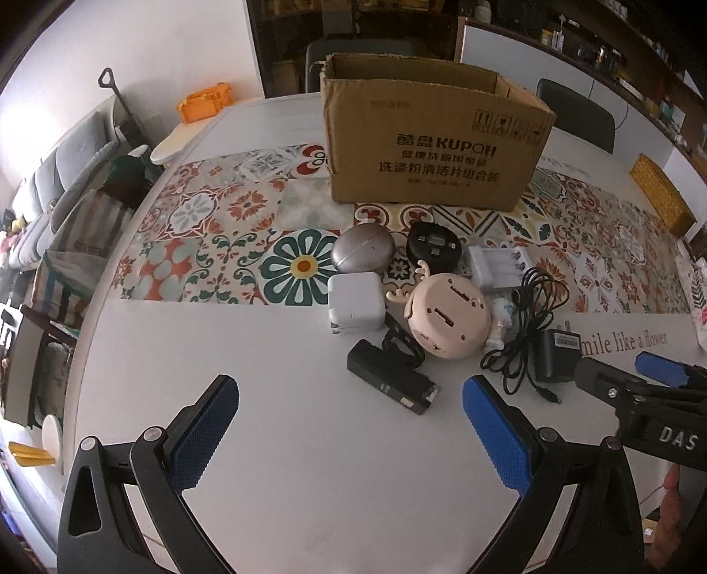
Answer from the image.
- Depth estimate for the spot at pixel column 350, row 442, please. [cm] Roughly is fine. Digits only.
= 18
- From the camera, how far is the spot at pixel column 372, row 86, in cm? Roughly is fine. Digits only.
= 17
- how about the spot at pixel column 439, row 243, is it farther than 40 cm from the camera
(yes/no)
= no
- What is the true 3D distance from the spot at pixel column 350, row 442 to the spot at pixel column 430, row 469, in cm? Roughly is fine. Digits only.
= 7
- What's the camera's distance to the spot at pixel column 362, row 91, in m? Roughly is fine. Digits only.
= 0.17
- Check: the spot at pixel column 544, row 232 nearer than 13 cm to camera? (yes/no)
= no
